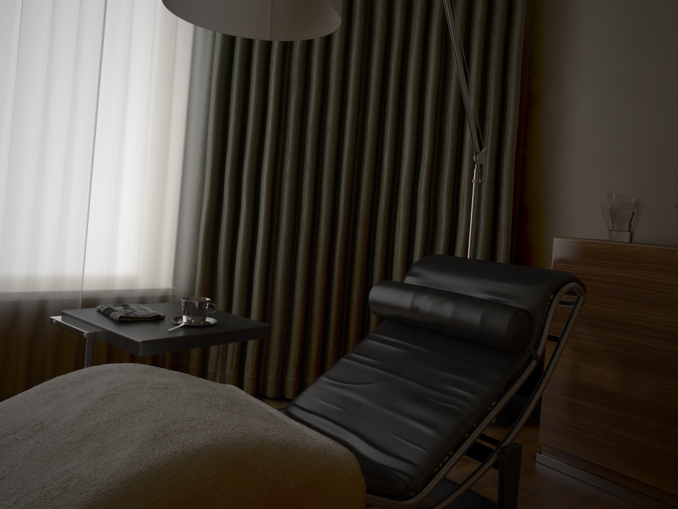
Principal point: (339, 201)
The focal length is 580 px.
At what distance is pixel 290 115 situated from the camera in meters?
2.83

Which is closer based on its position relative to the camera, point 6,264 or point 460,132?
point 6,264

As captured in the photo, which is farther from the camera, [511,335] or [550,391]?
[550,391]

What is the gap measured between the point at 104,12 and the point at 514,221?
218cm

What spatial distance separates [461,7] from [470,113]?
810 millimetres

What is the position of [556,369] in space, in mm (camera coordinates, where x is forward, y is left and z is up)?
(2278, -847, -652)

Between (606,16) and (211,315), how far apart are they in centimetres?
218

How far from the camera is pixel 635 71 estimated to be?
2561 mm

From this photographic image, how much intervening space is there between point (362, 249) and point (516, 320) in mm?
1306

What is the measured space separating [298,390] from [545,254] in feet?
4.46

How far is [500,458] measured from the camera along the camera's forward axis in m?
1.54

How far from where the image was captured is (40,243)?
8.18ft

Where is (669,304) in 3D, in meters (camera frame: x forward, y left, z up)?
(1.98, -1.12, -0.35)

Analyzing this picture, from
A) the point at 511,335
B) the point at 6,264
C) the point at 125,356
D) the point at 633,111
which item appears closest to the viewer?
the point at 511,335

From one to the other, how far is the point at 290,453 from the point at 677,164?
2.07 metres

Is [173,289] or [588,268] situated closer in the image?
[588,268]

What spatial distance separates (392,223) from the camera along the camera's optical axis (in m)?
2.92

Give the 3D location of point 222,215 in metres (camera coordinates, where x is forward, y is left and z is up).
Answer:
(2.88, 0.58, -0.07)

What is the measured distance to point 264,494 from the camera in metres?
1.05

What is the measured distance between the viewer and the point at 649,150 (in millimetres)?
2492

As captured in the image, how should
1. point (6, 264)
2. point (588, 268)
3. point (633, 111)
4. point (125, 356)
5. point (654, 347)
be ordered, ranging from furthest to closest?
1. point (125, 356)
2. point (633, 111)
3. point (6, 264)
4. point (588, 268)
5. point (654, 347)

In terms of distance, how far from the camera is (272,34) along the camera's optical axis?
1.70m

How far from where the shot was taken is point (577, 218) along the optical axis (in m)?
2.72
